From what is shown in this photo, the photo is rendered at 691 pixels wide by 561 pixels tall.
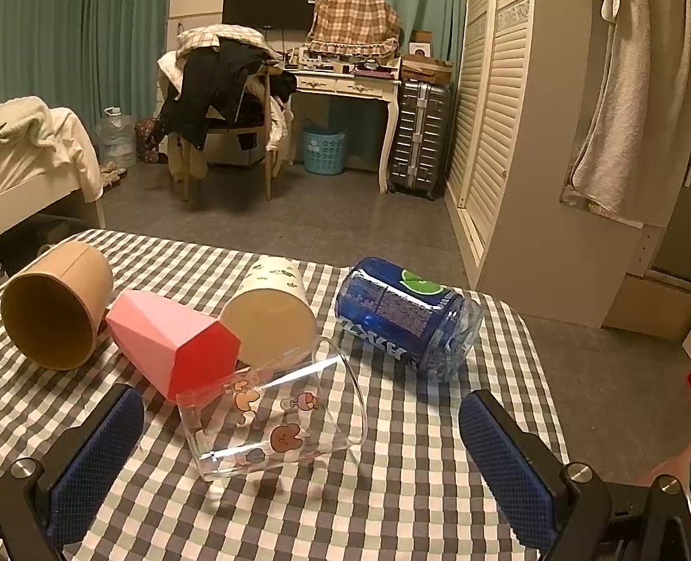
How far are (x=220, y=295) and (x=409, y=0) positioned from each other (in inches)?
101.42

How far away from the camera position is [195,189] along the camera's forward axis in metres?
2.067

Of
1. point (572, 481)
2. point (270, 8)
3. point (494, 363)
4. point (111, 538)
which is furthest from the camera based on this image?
point (270, 8)

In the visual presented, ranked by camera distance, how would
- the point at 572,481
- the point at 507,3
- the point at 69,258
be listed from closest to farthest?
the point at 572,481 → the point at 69,258 → the point at 507,3

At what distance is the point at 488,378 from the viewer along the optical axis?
1.005ft

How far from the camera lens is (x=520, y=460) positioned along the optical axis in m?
0.074

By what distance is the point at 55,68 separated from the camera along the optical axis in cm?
214.4

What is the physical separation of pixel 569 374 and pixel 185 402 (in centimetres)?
125.7

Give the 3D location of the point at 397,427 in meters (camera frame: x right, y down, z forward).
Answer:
(0.039, 0.104, 0.256)

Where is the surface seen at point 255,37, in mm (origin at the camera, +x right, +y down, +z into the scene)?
(-397, -1155, 1499)

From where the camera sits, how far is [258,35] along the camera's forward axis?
1.533 m

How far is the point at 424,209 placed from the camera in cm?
218.3

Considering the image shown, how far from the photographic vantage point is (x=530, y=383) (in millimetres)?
306

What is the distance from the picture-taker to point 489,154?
4.996 feet

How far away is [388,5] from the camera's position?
2026 mm

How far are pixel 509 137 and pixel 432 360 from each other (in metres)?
1.232

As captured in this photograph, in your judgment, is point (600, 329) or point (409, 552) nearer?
point (409, 552)

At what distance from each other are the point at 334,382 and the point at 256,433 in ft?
0.168

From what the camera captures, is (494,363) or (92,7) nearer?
(494,363)

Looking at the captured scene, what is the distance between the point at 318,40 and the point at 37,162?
6.063 ft

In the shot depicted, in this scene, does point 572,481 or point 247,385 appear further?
point 247,385

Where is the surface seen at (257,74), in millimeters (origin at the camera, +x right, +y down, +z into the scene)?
(-392, -970, 1557)

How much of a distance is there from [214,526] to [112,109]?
2926 mm
